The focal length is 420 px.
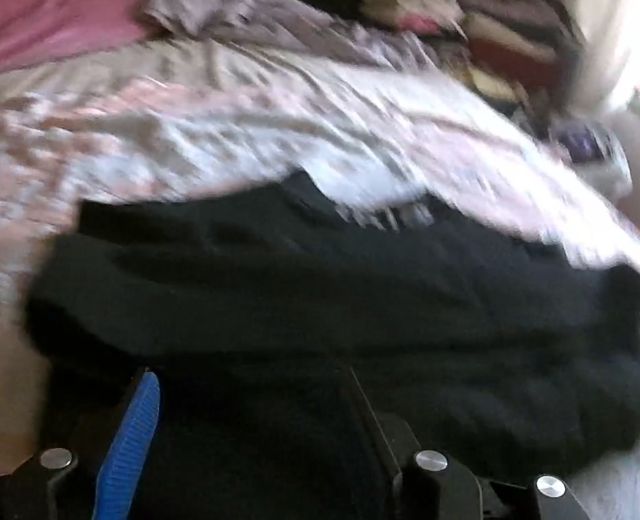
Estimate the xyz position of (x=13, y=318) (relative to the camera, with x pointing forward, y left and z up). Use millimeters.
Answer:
(175, 157, -30)

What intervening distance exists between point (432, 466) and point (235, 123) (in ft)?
1.380

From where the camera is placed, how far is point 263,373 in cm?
17.2

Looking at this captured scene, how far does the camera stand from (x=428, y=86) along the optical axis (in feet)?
2.979

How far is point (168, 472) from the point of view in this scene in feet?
0.444

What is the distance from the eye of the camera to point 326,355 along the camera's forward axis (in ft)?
0.625

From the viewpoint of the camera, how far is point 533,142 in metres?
0.775

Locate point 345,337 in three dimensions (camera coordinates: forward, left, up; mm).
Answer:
(202, -13, -37)

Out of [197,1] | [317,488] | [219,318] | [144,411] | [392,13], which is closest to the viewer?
[144,411]

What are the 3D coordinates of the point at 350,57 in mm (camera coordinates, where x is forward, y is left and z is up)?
(859, -81, 443)

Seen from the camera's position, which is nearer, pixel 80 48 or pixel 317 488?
pixel 317 488

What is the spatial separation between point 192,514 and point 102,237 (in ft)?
0.512

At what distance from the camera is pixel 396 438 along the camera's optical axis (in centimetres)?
8.8

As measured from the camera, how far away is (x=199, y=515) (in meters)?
0.126

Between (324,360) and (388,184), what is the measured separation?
0.854 feet

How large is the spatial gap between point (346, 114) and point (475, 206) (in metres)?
0.224

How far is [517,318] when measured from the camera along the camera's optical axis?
0.254m

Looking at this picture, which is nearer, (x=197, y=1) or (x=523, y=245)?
(x=523, y=245)

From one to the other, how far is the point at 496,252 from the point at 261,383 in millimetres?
239

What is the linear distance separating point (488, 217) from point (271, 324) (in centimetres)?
31.3

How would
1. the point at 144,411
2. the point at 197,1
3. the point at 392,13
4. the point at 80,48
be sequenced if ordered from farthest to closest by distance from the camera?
the point at 392,13
the point at 197,1
the point at 80,48
the point at 144,411

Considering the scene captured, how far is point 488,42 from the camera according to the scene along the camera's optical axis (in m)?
1.524

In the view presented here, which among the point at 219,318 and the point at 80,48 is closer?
the point at 219,318
